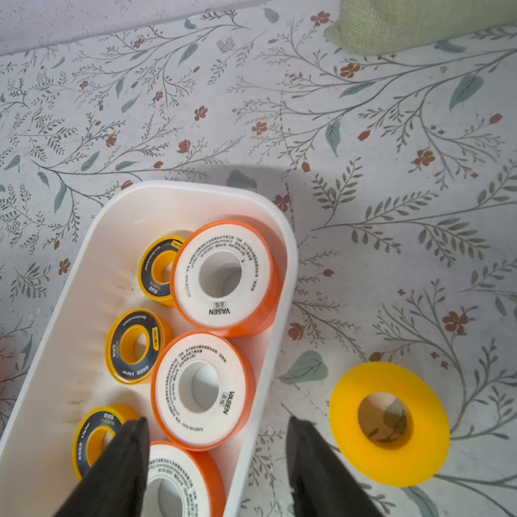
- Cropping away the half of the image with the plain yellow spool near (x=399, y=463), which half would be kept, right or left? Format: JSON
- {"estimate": "left"}
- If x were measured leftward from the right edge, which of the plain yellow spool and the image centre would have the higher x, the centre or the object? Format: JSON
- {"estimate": "the centre"}
